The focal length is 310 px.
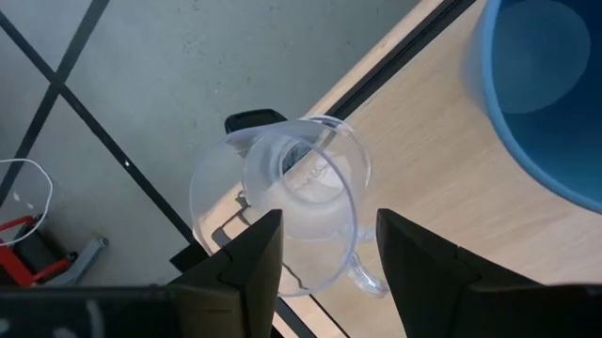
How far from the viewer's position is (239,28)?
3.676ft

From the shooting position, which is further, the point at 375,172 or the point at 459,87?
the point at 375,172

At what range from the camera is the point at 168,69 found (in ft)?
4.123

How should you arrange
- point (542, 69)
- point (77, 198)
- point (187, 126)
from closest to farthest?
1. point (542, 69)
2. point (187, 126)
3. point (77, 198)

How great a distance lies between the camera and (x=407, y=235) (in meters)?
0.082

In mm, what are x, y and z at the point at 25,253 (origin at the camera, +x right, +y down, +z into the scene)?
(-1582, 466, 1718)

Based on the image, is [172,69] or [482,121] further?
[172,69]

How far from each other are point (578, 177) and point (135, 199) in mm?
1715

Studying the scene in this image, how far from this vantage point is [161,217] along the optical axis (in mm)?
1504

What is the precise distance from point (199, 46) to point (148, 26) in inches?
10.10

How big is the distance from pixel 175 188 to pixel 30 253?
1.080 m

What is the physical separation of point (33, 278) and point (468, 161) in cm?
223.6

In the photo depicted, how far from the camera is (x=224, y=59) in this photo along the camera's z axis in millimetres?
1171

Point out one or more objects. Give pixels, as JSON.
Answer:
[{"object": "small clear handled cup", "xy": [301, 211]}, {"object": "handle", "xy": [364, 278]}]

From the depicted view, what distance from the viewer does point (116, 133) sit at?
1444 mm

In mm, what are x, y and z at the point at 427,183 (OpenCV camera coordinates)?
(71, 7, 173)

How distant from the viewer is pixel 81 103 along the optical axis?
1.467 meters

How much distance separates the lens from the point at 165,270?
5.268 ft
